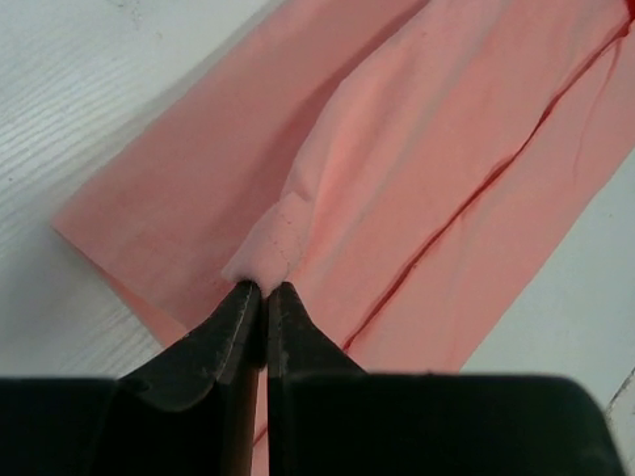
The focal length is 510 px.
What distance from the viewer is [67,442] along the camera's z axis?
0.031 metres

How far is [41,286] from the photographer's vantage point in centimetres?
20.7

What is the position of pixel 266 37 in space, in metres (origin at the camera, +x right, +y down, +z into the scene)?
(-0.025, -0.098, 0.247)

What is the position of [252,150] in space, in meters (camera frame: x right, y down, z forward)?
(-0.031, -0.042, 0.244)

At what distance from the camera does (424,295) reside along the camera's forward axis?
309 mm

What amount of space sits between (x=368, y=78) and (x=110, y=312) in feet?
0.554

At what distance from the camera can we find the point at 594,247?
389 mm

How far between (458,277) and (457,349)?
0.149 ft

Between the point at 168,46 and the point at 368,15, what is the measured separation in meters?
0.109

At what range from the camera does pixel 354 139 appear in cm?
25.8

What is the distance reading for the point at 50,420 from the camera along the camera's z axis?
0.102 ft

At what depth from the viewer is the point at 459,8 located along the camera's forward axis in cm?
29.0

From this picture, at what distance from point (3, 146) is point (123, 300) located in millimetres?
81

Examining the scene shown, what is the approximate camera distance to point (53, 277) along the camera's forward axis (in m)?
0.209

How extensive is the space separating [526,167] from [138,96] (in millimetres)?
250

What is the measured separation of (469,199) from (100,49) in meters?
0.227

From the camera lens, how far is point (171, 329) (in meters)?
0.234

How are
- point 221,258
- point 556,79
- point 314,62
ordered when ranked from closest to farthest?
point 221,258
point 314,62
point 556,79

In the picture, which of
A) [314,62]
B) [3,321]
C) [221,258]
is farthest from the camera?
[314,62]

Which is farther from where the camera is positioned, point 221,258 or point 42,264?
point 221,258

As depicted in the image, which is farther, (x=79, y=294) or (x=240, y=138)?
(x=240, y=138)

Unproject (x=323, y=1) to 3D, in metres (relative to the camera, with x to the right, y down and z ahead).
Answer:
(0.003, -0.120, 0.260)

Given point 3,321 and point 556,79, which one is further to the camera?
point 556,79
